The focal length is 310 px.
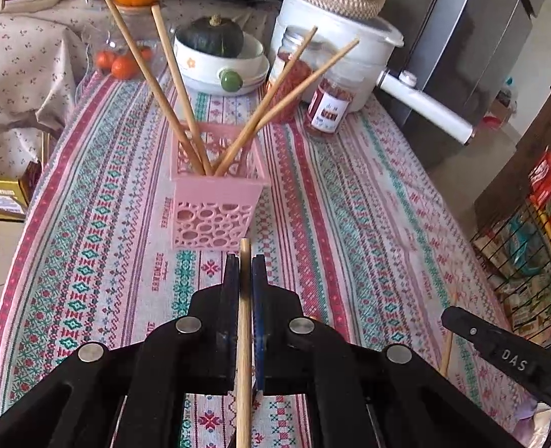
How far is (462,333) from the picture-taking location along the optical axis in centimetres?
20.7

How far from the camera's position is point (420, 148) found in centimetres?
90.2

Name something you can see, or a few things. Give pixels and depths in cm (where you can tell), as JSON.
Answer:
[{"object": "wooden chopstick", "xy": [244, 364]}, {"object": "squash", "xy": [211, 37], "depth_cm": 42.3}, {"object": "white pot", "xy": [339, 45]}, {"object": "pink perforated holder", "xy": [215, 207], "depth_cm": 26.0}]

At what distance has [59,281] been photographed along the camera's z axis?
23.4 cm

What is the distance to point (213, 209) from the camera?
0.261 metres

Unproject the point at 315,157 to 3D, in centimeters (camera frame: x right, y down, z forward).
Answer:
(6.2, -9.9, 46.2)

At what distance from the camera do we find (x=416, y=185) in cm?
50.5

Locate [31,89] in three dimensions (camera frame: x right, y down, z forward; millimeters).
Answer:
(-485, -255, 436)

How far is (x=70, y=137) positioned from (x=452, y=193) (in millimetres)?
1348

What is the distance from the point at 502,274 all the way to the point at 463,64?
0.552 m

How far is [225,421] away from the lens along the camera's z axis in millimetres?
213

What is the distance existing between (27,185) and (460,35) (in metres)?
1.009

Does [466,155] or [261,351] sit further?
[466,155]

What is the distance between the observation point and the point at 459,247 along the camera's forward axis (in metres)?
0.428

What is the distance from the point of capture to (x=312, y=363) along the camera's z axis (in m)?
0.073

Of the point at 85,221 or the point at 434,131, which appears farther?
the point at 434,131

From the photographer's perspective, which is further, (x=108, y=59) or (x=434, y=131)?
(x=434, y=131)

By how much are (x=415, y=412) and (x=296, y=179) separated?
380 mm
